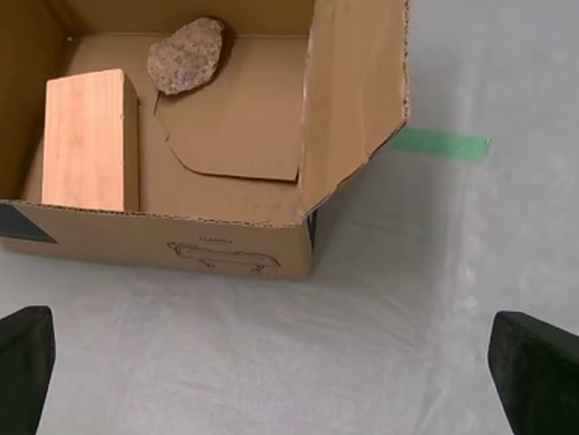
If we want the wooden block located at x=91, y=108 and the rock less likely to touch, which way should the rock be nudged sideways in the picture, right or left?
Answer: Right.
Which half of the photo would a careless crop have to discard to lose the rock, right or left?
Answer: Left.
